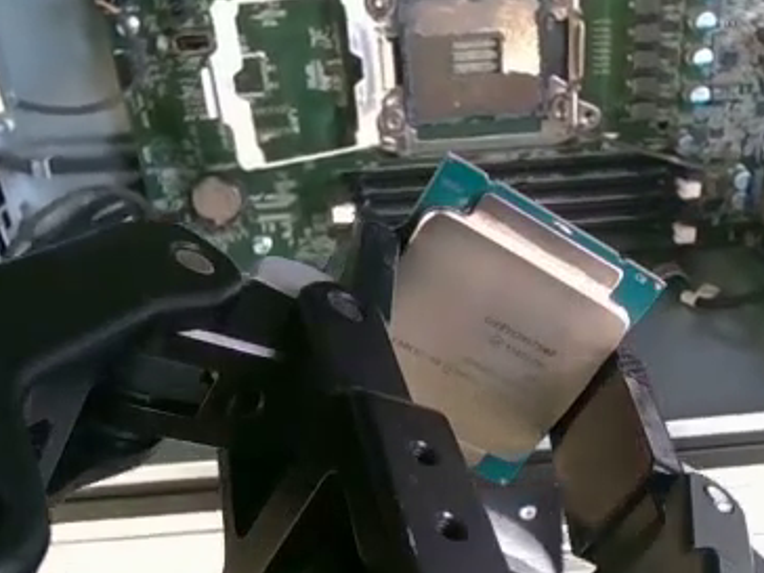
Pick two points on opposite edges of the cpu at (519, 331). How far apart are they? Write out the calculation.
True span: about 4.1 cm
Edge pixels: (403, 237), (585, 385)
Span in pixels = sqrt((585 - 403)^2 + (385 - 237)^2) = 235 px
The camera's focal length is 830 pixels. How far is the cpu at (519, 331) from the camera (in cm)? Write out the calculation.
Distance = focal length * true span / span in pixels = 830 * 4.1 / 235 = 14.5 cm
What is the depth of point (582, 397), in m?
0.15
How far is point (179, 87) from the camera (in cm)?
33.4
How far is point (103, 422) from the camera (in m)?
0.10
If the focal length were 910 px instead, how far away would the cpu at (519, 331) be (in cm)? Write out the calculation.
Distance = focal length * true span / span in pixels = 910 * 4.1 / 235 = 15.9 cm
